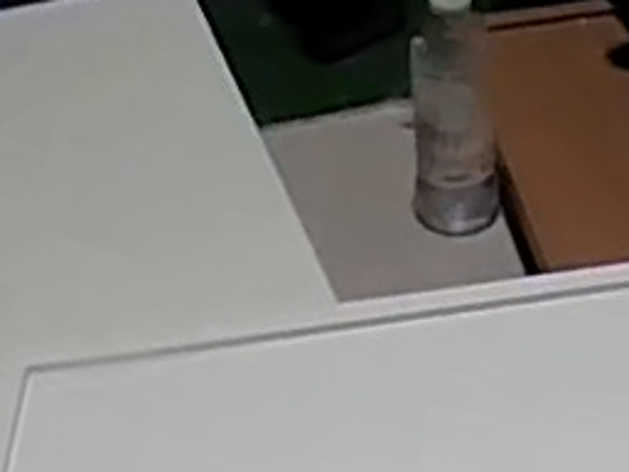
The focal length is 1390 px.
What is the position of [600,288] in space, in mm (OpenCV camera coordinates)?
(175, 32, 841)

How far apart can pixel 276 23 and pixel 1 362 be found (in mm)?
1713

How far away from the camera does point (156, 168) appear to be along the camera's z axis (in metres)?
1.043

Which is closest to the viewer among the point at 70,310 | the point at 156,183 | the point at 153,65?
the point at 70,310

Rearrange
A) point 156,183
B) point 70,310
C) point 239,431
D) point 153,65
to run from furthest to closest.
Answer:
1. point 153,65
2. point 156,183
3. point 70,310
4. point 239,431

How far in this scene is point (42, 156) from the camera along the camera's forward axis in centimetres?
107.4

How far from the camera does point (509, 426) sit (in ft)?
2.706

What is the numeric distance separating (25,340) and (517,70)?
16.71 inches

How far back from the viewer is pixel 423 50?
972 mm

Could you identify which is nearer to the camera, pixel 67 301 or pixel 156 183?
pixel 67 301

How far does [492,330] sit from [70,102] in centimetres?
44.6

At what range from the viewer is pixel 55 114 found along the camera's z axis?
1120 millimetres

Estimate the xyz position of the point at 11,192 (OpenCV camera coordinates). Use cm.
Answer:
(-21.9, -3.1, 104.1)

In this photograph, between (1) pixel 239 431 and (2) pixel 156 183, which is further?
(2) pixel 156 183

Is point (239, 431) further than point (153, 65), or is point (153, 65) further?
point (153, 65)

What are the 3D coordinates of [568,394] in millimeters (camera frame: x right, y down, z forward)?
(152, 95, 826)

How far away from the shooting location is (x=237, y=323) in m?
0.890

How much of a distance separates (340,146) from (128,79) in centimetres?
18.0

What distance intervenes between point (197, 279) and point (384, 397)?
17.2 cm

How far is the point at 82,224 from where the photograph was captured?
996 millimetres

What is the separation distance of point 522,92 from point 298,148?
195 millimetres

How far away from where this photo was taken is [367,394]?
83.4 cm

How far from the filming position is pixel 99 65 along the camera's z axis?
45.93 inches
